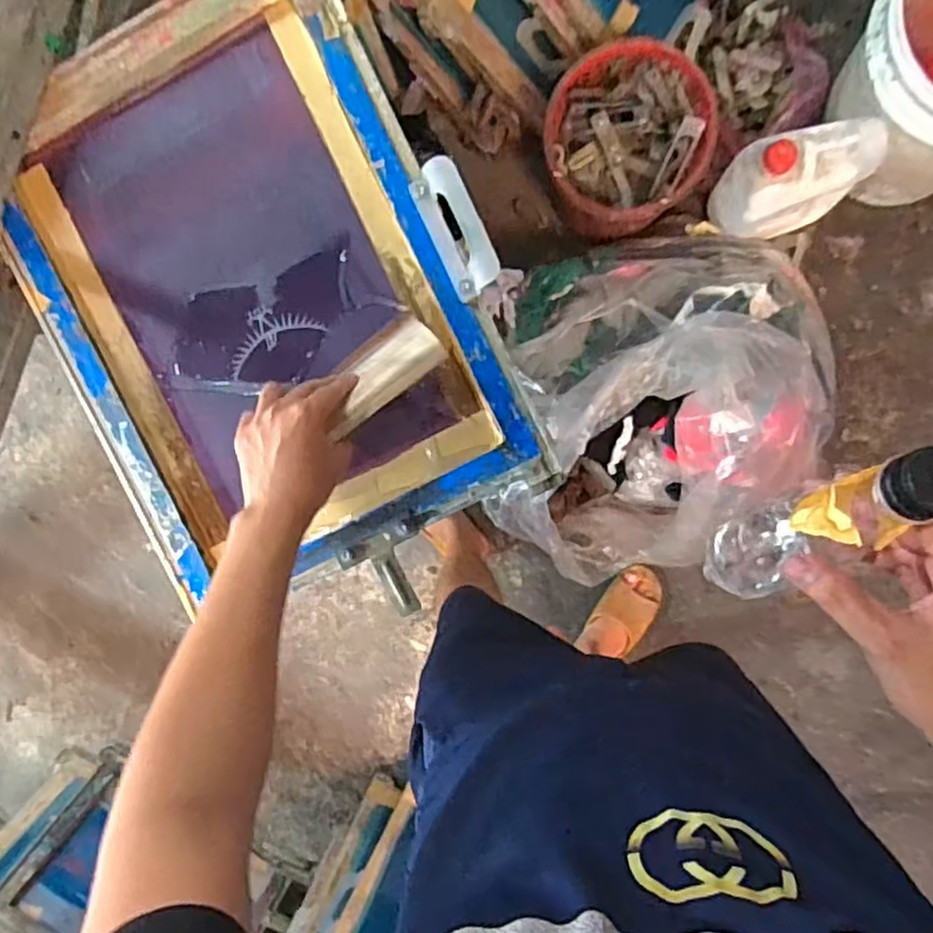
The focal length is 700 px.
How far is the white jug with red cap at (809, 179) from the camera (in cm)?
111.4
